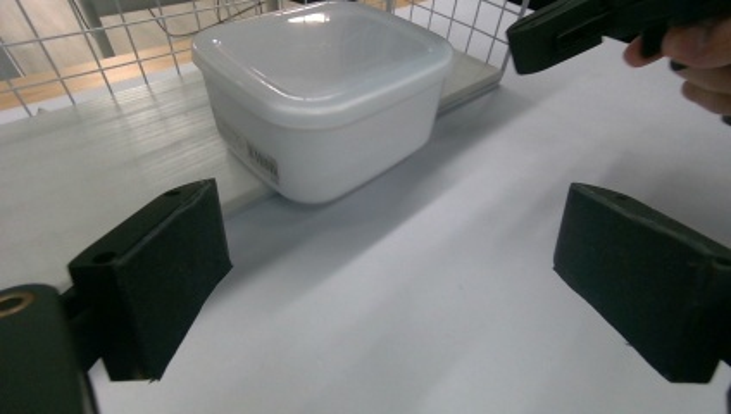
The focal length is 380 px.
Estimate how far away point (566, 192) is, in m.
0.258
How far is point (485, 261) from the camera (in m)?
0.211
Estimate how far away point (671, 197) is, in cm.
26.3
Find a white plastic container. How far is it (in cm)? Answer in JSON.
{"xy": [349, 107], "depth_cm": 17.5}
